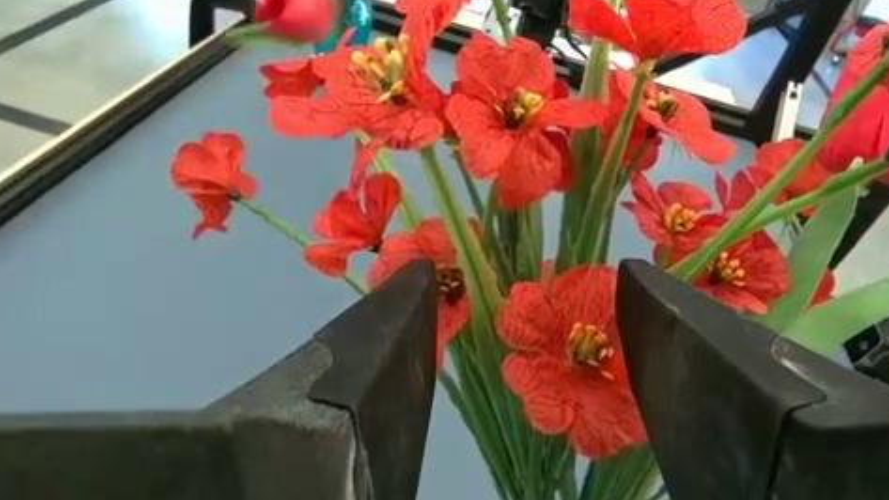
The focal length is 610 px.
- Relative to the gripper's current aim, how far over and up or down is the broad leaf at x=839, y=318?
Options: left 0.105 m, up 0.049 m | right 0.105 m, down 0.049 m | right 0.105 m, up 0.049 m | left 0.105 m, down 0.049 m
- right 0.105 m, down 0.049 m
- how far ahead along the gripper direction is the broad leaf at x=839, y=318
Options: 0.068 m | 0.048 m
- 0.068 m
